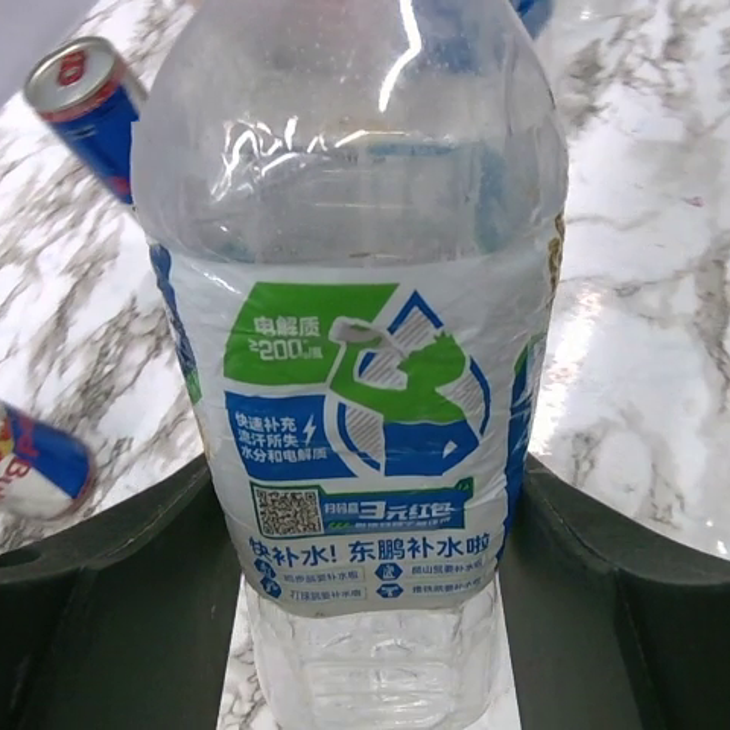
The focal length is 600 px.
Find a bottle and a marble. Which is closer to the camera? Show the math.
Bottle: pixel (349, 174), depth ≈ 6.8 cm
Marble: pixel (709, 394), depth ≈ 28.8 cm
Depths: 6.8 < 28.8
Answer: bottle
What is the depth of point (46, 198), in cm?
47.4
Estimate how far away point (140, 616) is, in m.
0.081
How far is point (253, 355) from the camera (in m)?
0.078
